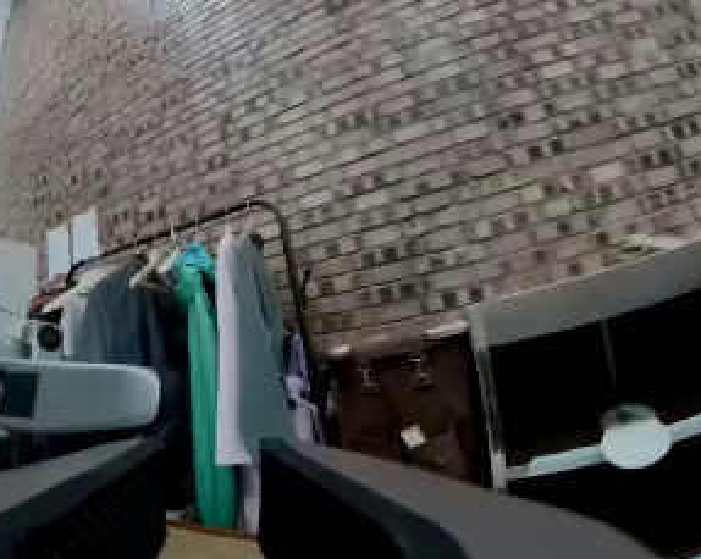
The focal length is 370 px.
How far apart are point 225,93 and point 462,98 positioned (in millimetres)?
937

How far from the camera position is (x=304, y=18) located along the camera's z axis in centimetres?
135.0

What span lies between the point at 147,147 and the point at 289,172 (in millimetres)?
772

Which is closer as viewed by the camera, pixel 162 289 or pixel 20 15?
pixel 162 289

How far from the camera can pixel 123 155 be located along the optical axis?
1.527 meters

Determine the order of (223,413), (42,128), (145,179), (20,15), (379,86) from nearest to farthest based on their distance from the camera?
(223,413) < (379,86) < (145,179) < (42,128) < (20,15)

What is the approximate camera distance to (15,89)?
1922 millimetres

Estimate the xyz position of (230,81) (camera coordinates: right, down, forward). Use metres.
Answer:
(-0.468, -0.857, 1.408)

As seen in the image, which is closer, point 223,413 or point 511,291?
point 223,413

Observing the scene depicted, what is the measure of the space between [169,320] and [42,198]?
1.483 m

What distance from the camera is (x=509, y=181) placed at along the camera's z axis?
1151mm

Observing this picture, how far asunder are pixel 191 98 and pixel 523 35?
4.424ft

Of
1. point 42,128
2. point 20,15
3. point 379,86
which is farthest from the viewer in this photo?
point 20,15

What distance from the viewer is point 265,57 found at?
4.520 feet

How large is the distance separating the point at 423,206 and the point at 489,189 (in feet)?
0.683

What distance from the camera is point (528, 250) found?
3.685 ft

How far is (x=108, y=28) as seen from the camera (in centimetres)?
166.1

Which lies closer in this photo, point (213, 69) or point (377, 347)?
point (377, 347)

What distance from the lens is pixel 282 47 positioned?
136.3 centimetres

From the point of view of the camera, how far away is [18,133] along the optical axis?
183.3cm

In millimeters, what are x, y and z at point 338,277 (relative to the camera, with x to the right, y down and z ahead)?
(-38, -8, 1246)

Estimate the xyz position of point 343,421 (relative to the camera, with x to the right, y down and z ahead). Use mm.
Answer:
(-6, 308, 799)

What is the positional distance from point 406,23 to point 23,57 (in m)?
3.052
